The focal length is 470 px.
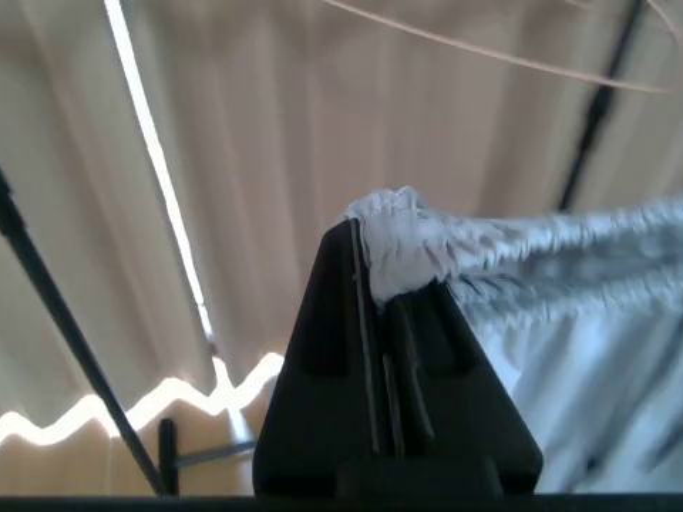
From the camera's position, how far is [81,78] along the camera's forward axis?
632mm

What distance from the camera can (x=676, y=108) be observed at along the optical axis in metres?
1.008

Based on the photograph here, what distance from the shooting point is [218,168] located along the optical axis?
78.8 centimetres

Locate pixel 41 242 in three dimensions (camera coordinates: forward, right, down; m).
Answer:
(0.750, -0.501, -0.023)

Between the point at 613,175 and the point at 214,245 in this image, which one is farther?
the point at 613,175

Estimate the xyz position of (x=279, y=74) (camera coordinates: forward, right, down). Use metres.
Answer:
(0.705, -0.098, -0.279)

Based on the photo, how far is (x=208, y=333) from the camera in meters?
1.017

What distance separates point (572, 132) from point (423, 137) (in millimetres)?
337

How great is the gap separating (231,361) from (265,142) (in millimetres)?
562

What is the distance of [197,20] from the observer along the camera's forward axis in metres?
0.628

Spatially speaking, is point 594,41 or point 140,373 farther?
point 140,373

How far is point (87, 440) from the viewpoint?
1.033 metres

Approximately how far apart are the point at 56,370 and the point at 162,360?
0.220 metres

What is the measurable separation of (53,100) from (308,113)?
1.230 ft

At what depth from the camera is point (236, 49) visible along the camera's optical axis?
665mm

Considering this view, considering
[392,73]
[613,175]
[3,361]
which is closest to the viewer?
[392,73]

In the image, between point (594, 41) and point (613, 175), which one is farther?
point (613, 175)

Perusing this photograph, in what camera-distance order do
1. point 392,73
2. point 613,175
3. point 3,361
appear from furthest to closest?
point 613,175, point 3,361, point 392,73

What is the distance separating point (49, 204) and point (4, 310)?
10.88 inches

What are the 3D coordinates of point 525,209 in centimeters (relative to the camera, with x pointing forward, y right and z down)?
(105.2, 41.3, -10.5)

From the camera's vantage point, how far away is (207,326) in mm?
1001

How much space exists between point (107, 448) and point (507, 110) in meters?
1.109

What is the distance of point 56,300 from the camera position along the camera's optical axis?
554mm
